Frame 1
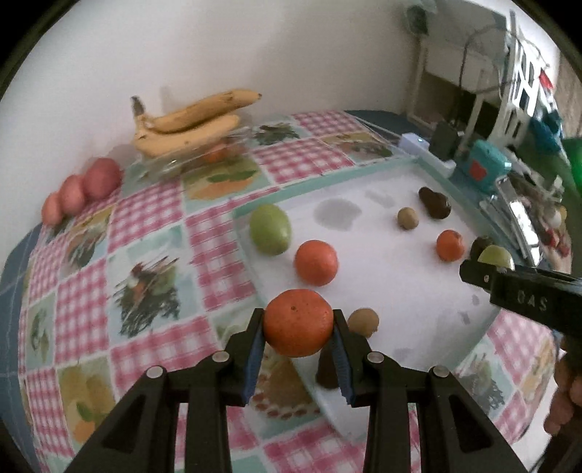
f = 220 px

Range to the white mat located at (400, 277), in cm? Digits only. 20.5
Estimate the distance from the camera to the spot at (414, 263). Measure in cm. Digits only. 21.4
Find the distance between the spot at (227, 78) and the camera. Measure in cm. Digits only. 32.1
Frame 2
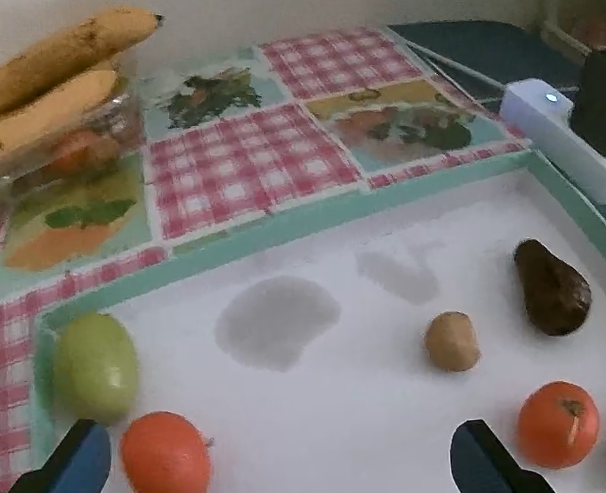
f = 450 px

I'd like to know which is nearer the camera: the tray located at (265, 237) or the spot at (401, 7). tray located at (265, 237)
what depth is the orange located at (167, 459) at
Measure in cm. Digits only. 13.9
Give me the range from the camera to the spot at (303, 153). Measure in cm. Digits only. 29.2
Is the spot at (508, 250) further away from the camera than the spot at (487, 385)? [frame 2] Yep.
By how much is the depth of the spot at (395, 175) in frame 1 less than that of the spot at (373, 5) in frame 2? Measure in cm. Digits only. 15.2
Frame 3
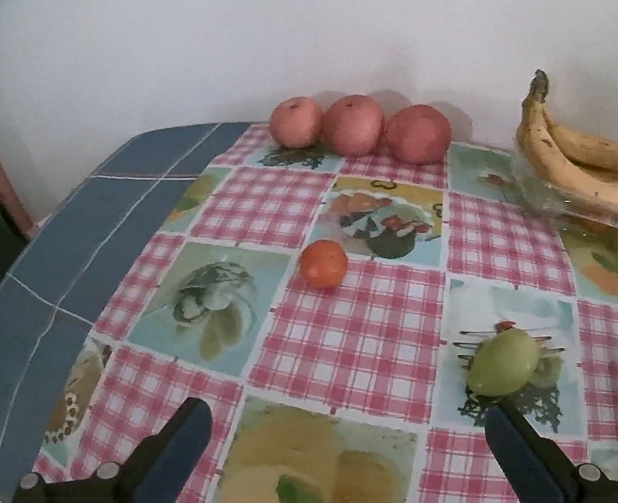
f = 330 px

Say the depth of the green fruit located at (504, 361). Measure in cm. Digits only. 16.4
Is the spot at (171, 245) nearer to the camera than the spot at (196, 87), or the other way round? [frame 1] spot at (171, 245)
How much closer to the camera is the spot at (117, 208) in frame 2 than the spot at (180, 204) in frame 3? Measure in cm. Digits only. 8.5
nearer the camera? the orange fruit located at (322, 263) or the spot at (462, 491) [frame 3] spot at (462, 491)
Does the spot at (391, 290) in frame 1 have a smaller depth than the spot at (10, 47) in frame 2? Yep.
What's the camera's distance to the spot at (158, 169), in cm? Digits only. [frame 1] 26.4
